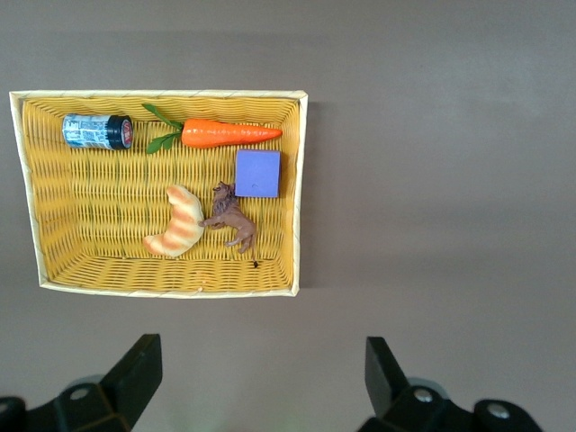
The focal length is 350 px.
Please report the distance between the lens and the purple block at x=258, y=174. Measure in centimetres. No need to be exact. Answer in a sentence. The purple block at x=258, y=174 has a depth from the camera of 48 cm.
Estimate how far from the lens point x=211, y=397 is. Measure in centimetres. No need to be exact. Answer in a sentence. The estimated depth of point x=211, y=397 from the camera is 63 cm.
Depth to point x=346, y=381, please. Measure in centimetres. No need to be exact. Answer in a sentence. The estimated depth of point x=346, y=381 from the camera is 63 cm.
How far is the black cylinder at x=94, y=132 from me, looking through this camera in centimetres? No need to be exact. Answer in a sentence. Along the camera's viewing axis, the black cylinder at x=94, y=132 is 48 cm out.
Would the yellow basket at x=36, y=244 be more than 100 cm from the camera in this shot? No
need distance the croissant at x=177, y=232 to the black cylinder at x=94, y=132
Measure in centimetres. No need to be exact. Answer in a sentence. Measured in 3D, the distance from the croissant at x=177, y=232 to the black cylinder at x=94, y=132 is 18 cm.
